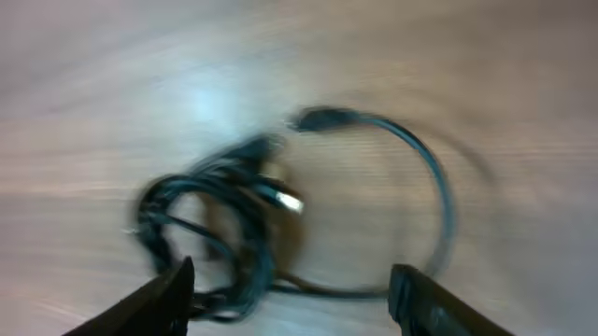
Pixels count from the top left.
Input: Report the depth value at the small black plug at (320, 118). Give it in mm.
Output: It's roughly 212 mm from the lens.
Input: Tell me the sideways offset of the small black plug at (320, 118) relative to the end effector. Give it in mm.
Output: 17 mm right to line up with the small black plug at (320, 118).
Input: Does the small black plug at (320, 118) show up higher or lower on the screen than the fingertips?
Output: The small black plug at (320, 118) is higher in the photo.
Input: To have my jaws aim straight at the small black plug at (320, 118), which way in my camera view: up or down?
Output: The answer is up.
